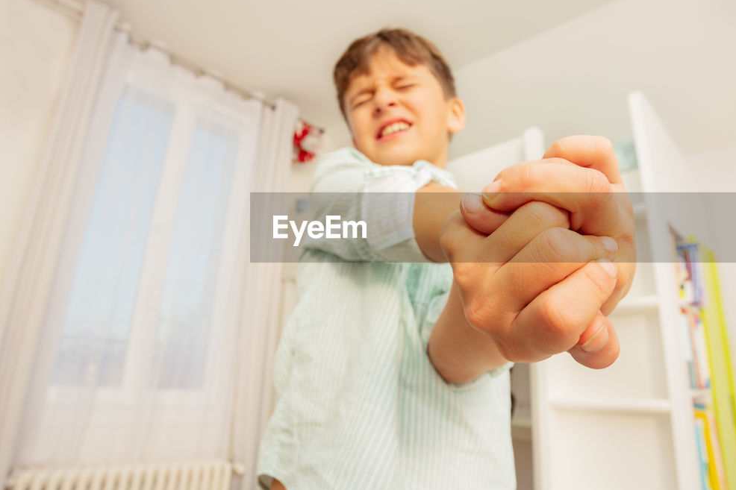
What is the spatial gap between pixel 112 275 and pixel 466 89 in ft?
4.88

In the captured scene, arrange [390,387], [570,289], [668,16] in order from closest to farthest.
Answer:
1. [570,289]
2. [390,387]
3. [668,16]

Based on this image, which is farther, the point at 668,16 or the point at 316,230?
the point at 668,16

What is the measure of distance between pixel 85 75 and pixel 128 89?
0.19 metres

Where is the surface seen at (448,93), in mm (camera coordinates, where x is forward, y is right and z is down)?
(843, 147, -274)

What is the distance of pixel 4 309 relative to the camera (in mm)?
1598

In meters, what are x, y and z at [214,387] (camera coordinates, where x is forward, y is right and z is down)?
(2.08, -0.64, 0.60)

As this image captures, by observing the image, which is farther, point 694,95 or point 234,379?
point 234,379

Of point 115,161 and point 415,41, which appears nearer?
point 415,41

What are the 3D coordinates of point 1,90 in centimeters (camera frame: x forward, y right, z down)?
(176, -130, -55)

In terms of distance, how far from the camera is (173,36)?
83.1 inches

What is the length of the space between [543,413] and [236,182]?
172 centimetres

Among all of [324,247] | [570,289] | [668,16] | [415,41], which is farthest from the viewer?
[668,16]

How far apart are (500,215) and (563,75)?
4.49 feet

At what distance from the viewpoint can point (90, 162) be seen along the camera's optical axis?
1.86m

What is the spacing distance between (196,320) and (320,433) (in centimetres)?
166

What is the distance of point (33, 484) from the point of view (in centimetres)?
157

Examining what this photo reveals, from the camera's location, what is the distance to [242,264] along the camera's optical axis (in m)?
2.20

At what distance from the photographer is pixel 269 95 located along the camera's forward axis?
250 centimetres

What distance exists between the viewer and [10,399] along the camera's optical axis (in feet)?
5.21

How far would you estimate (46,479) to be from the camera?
5.25ft

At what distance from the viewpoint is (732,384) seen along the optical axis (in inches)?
57.0

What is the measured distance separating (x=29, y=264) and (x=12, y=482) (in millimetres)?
674
